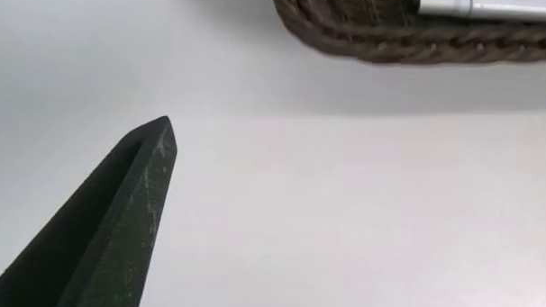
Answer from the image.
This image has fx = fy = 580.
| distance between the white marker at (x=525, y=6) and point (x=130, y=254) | 12.3 inches. |
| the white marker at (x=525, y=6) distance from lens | 13.2 inches. |
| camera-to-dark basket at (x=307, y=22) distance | 10.6 inches. |
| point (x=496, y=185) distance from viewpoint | 14.1 inches. |
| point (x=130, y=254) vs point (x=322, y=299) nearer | Point (x=130, y=254). |
